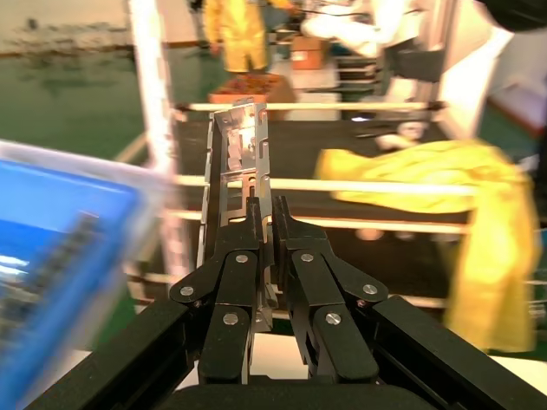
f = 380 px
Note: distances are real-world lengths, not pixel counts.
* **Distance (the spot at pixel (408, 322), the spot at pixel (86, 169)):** 15 in
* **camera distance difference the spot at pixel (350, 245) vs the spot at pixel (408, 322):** 51 in
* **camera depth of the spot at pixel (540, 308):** 66 in
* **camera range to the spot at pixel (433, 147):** 47 in
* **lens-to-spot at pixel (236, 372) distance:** 3 in
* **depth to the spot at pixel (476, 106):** 84 in
